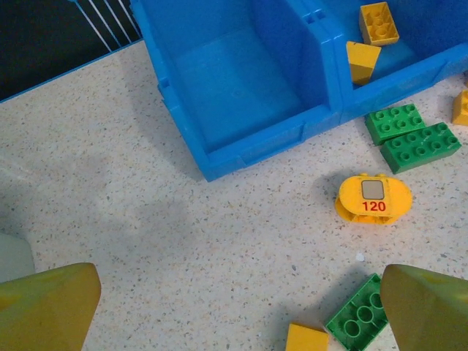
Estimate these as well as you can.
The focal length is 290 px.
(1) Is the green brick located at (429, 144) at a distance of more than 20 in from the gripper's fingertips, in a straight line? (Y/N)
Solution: N
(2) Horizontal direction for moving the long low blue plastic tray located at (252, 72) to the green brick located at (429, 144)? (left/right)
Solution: right
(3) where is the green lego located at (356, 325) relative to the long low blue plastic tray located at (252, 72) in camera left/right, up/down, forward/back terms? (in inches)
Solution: right 3.0 in, then down 10.3 in, then back 5.7 in
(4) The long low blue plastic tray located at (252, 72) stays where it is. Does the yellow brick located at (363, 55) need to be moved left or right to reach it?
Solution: left
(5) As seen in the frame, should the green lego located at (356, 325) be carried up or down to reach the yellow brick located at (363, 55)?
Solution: up
